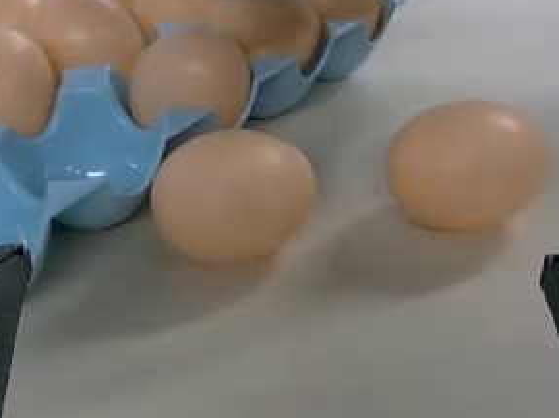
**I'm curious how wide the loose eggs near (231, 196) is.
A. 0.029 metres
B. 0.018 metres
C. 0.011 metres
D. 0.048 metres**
D. 0.048 metres

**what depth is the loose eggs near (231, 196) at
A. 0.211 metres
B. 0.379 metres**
A. 0.211 metres

